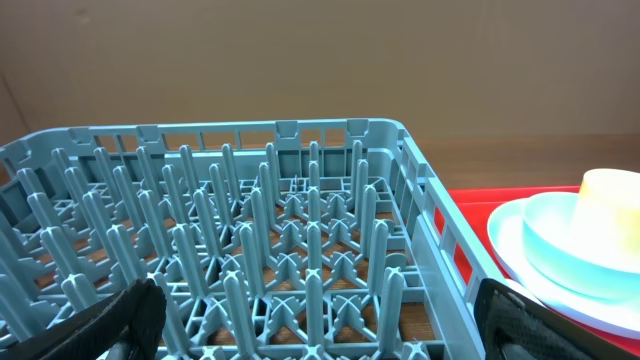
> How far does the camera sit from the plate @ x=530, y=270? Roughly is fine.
~31 centimetres
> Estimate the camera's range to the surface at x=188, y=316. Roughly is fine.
~27 centimetres
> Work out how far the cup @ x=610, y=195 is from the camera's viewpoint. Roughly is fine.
~27 centimetres
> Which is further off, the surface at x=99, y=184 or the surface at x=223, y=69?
the surface at x=223, y=69
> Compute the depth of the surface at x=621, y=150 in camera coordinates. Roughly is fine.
~57 centimetres
